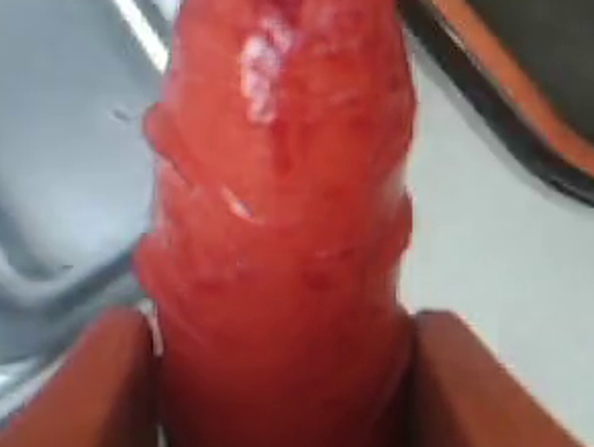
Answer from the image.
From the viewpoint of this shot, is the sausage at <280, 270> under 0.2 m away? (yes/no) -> yes
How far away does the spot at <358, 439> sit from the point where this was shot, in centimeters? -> Maybe 9.1 cm.
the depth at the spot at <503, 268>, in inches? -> Approximately 9.8 in.
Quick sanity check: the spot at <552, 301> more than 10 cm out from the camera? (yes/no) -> yes
